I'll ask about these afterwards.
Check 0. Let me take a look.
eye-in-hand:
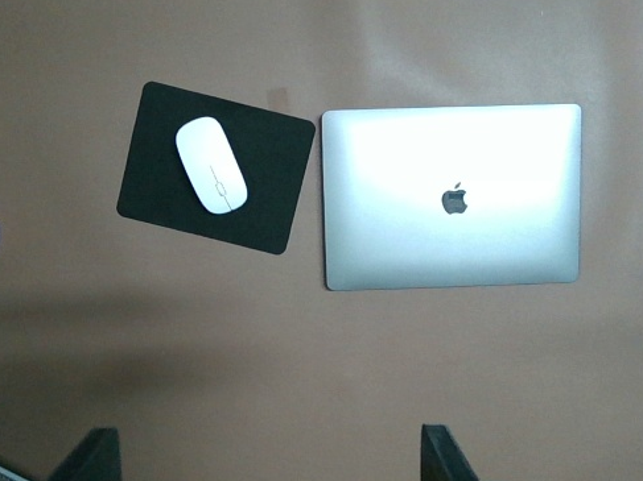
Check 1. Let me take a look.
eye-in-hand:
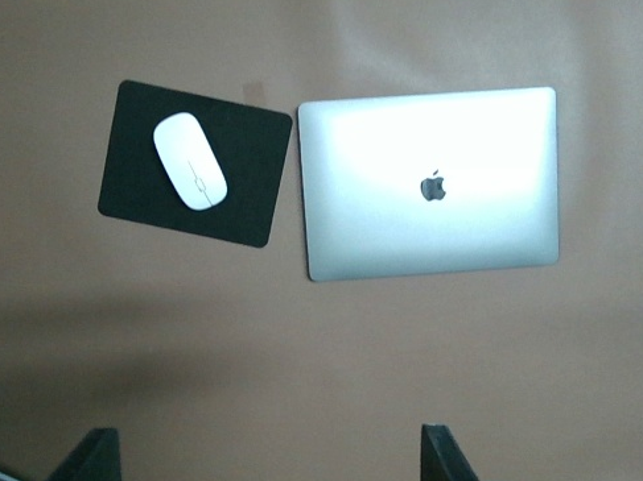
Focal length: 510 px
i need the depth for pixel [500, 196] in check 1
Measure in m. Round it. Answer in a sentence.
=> That's 0.62 meters.
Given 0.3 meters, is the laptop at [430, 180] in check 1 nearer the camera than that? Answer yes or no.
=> no
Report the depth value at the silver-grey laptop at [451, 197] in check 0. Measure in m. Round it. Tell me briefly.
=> Roughly 0.61 meters from the viewpoint.
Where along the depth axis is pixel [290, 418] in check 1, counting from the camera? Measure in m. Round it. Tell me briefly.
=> Estimated at 0.64 meters.
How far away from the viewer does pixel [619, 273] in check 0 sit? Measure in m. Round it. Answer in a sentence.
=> I'd say 0.63 meters.
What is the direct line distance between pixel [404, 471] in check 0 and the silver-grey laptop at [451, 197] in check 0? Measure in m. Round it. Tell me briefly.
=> About 0.34 meters apart.
